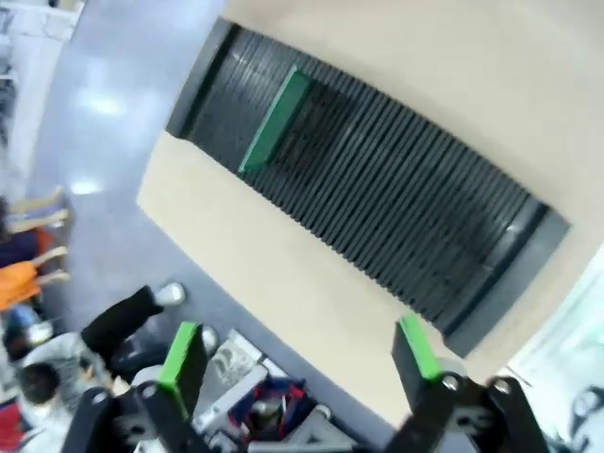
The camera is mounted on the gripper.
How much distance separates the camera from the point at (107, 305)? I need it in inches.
Estimated at 86 inches.

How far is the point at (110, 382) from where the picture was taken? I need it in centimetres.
It's roughly 147 centimetres from the lens.

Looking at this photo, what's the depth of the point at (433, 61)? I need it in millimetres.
328 millimetres, roughly.

